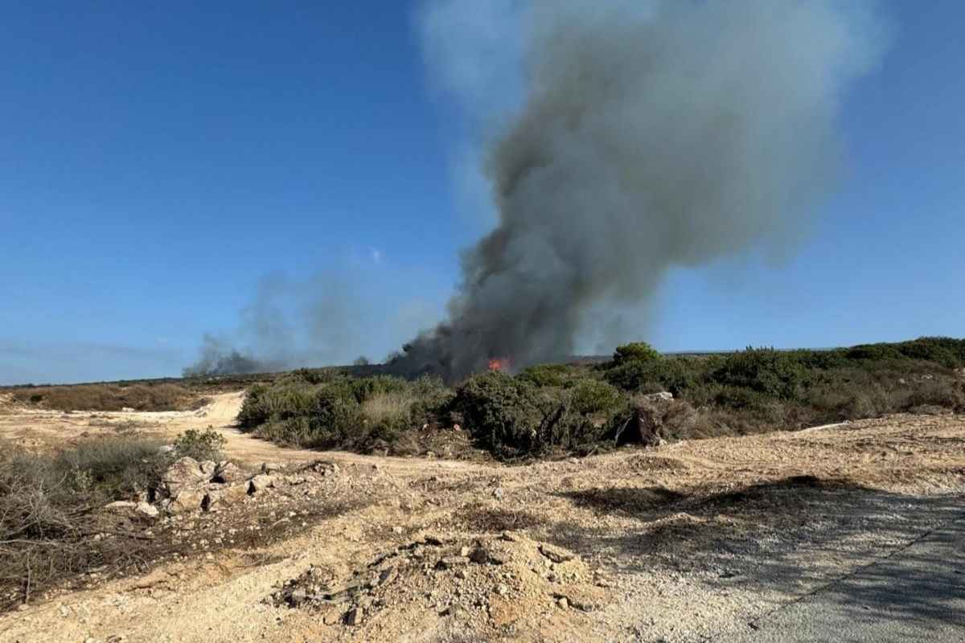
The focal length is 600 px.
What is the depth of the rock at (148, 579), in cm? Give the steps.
Edges: (130, 588), (169, 573)
True size ≈ 36.6 cm
Size in the image = √((169 − 130)² + (588 − 573)²) = 42 px
Distance from the camera = focal length × true size / size in the image = 600 × 36.6 / 42 = 522.9 cm
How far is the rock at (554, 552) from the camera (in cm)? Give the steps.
Edges: (538, 545), (574, 558)
True size ≈ 31.6 cm
Size in the image = √((574 − 538)² + (558 − 545)²) = 38 px
Distance from the camera = focal length × true size / size in the image = 600 × 31.6 / 38 = 498.9 cm
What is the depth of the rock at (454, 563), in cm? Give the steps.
Edges: (434, 563), (469, 562)
True size ≈ 27.2 cm
Size in the image = √((469 − 434)² + (563 − 562)²) = 35 px
Distance from the camera = focal length × true size / size in the image = 600 × 27.2 / 35 = 466.3 cm
